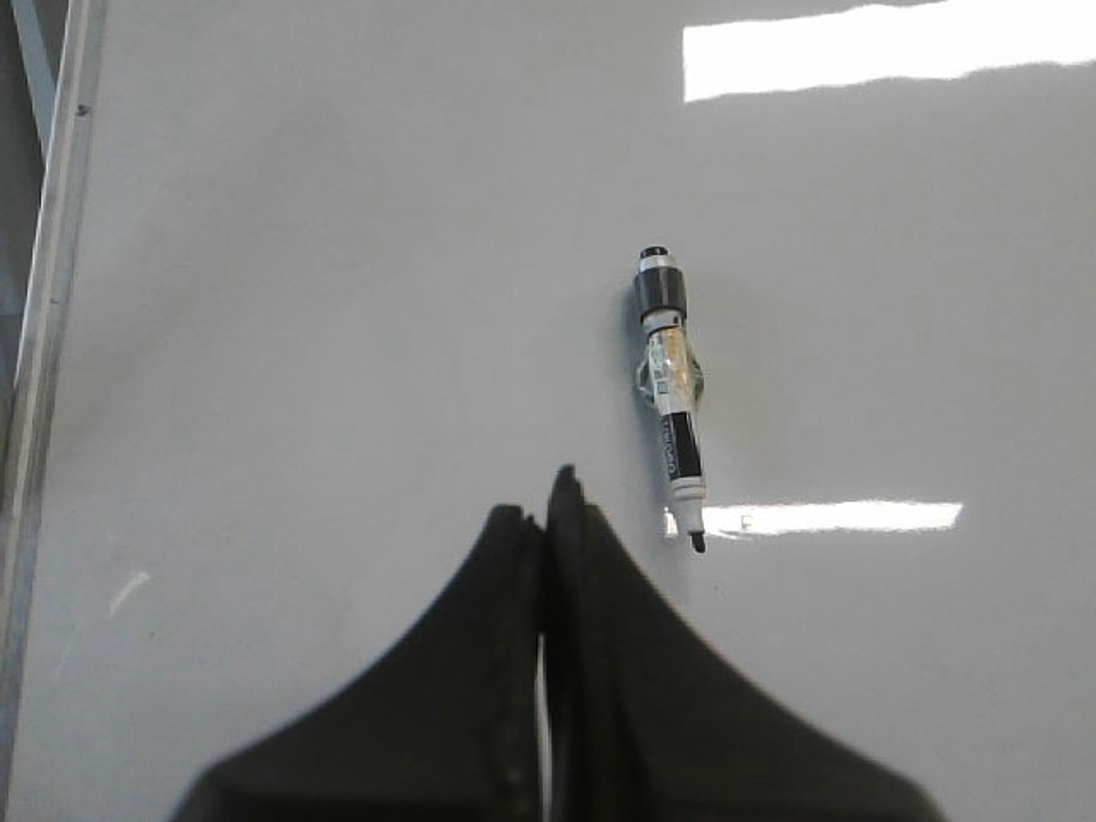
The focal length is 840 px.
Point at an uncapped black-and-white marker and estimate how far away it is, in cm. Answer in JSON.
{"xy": [672, 394], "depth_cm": 36.3}
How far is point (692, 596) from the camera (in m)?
0.366
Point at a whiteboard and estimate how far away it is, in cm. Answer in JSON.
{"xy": [310, 309], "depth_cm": 41.0}
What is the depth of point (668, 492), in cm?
37.8
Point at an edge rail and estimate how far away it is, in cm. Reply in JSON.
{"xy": [50, 291], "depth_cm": 41.5}
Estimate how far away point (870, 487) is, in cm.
37.2
